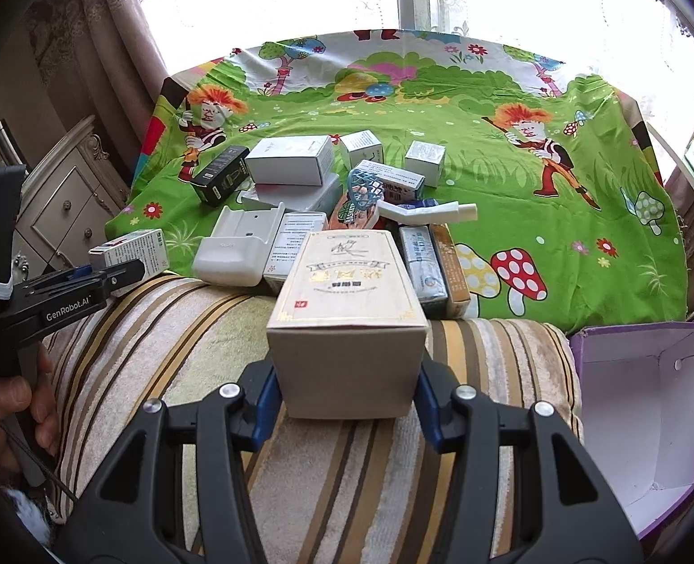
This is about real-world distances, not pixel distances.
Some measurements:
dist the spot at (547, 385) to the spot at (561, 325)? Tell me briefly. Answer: Close to 4 inches.
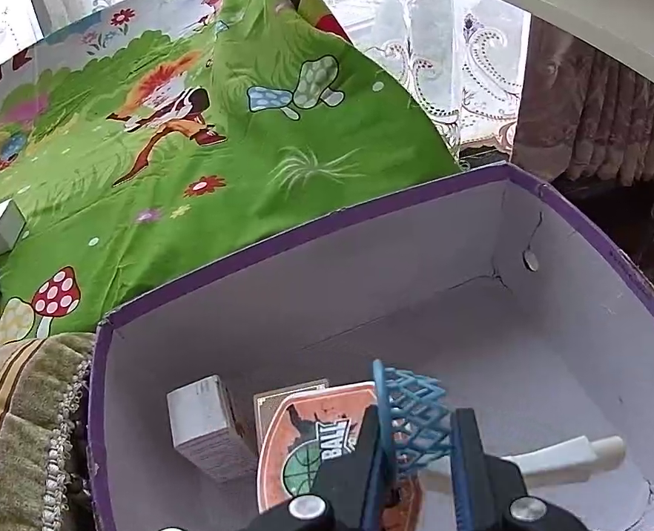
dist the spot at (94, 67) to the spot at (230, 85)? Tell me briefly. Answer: Close to 14 inches.
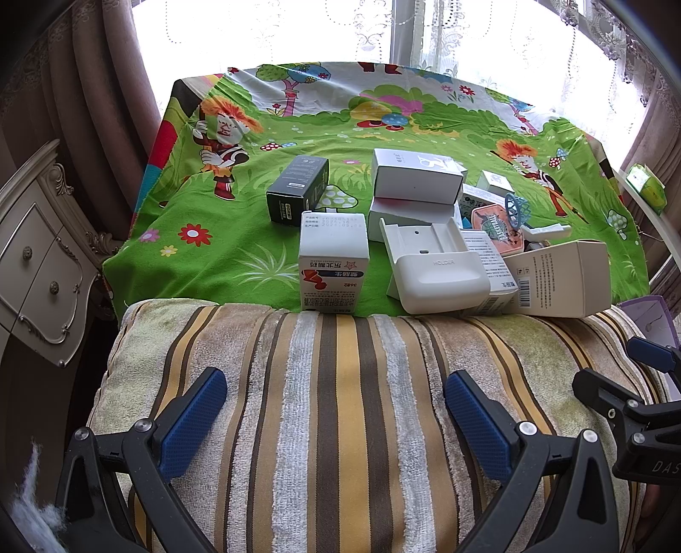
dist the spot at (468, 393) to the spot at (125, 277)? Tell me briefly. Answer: Close to 11 inches.
